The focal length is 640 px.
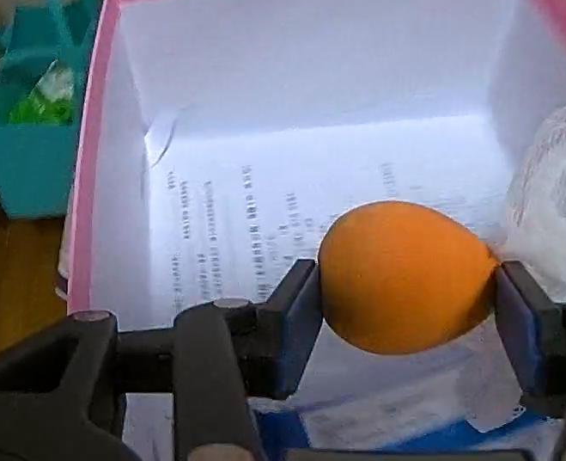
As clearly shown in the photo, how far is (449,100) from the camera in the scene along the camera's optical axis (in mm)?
336

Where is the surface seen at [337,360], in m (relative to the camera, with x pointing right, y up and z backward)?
(0.022, -0.056, -0.269)

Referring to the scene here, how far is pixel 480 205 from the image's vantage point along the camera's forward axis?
1.032ft

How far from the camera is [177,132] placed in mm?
335

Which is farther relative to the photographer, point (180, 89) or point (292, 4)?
point (180, 89)

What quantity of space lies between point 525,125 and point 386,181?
7.7cm

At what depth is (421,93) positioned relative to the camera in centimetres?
33.0

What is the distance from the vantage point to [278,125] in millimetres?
339

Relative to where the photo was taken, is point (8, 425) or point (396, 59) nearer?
point (8, 425)

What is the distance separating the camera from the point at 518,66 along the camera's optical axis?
29.7 cm

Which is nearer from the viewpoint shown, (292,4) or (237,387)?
(237,387)

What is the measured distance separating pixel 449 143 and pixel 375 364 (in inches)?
5.52

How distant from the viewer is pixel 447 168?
329mm

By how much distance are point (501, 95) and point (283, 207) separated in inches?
5.13

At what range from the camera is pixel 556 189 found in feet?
0.491

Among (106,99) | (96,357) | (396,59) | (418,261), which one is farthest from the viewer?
(396,59)

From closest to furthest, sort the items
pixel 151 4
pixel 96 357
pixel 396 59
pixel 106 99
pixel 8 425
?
1. pixel 8 425
2. pixel 96 357
3. pixel 106 99
4. pixel 151 4
5. pixel 396 59

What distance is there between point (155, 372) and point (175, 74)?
0.225 m

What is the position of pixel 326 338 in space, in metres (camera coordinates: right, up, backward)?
(0.018, -0.047, -0.278)

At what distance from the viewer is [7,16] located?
1.037 m

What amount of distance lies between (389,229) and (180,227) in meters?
0.181

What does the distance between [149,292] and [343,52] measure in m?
0.146

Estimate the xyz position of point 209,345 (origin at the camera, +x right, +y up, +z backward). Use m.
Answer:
(-0.012, -0.018, -0.100)
